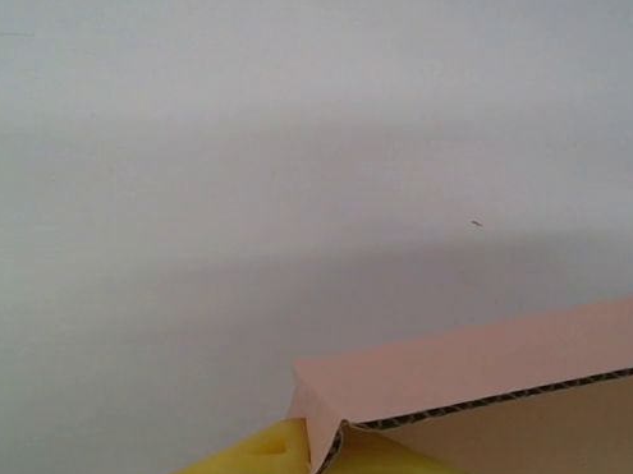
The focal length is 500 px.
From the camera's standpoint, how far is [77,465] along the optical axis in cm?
16.7

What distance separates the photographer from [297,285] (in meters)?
0.219

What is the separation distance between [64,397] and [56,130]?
0.410ft

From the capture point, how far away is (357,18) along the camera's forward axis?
315 millimetres

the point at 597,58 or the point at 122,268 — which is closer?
the point at 122,268

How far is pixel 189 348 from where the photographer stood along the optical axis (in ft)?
0.640

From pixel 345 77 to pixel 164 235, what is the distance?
141 millimetres

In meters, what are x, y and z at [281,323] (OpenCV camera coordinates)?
(-0.015, 0.036, 0.208)

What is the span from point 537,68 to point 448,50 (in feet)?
0.198

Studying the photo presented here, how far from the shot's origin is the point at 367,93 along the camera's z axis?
0.934ft

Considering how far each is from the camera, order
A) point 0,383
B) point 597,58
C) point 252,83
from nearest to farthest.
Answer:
point 0,383 → point 252,83 → point 597,58

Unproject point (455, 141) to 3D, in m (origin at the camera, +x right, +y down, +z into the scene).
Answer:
(0.076, -0.052, 0.282)

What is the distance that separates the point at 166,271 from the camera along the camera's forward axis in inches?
8.22

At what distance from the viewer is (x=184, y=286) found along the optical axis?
20.7cm

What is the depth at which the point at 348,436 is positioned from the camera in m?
0.081

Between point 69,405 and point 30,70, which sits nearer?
point 69,405

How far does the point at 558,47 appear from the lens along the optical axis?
0.343 metres

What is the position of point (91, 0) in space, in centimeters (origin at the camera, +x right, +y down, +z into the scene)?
(-12.4, -13.0, 27.6)

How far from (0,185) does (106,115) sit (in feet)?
0.192

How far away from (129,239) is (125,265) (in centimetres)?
1.2

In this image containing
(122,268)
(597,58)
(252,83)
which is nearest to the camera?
(122,268)

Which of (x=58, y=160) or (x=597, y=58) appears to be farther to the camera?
(x=597, y=58)

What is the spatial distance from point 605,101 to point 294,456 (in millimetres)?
334
